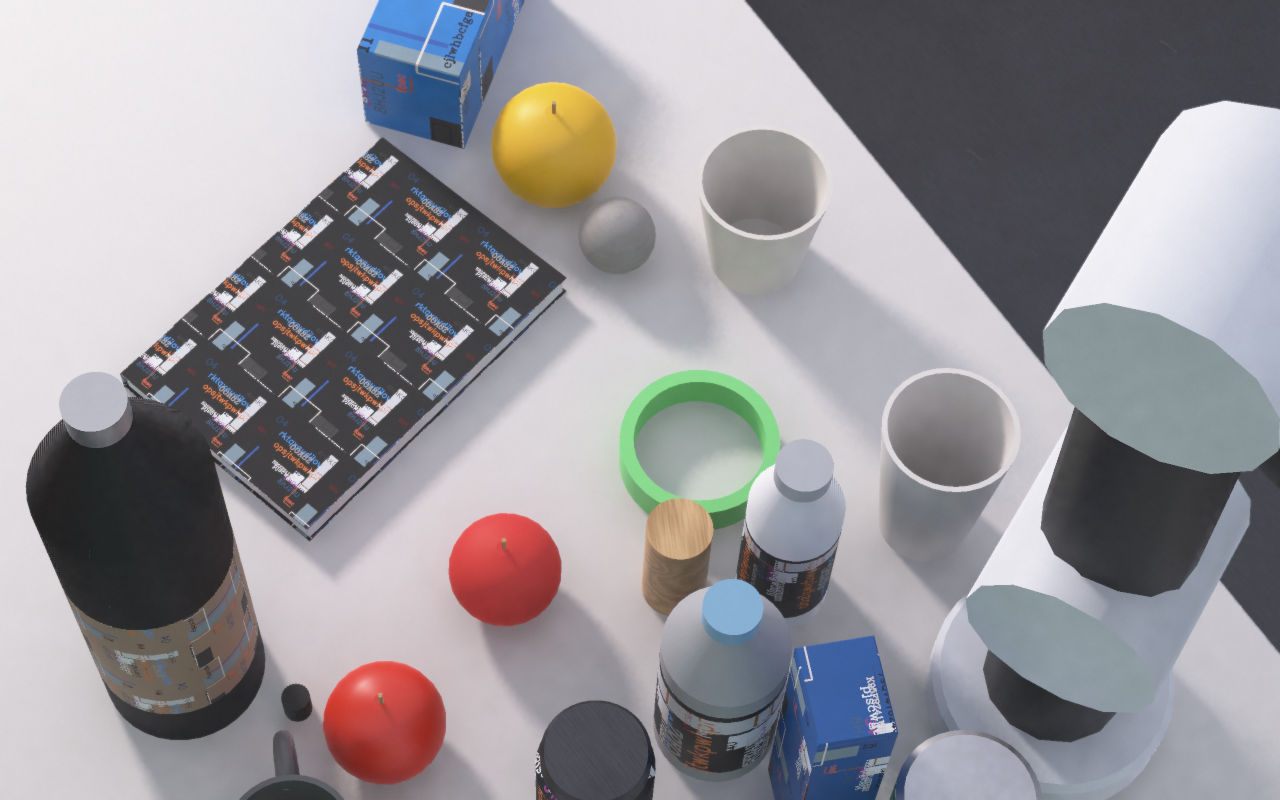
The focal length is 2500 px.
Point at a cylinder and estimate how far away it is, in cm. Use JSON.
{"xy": [675, 553], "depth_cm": 133.4}
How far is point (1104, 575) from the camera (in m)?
1.153
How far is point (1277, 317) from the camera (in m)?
0.942
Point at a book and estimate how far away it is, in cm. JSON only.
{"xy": [346, 335], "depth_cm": 146.0}
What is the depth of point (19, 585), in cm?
139.8
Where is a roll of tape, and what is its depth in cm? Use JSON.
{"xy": [702, 391], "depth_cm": 145.4}
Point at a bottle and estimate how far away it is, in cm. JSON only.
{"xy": [721, 681], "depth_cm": 124.8}
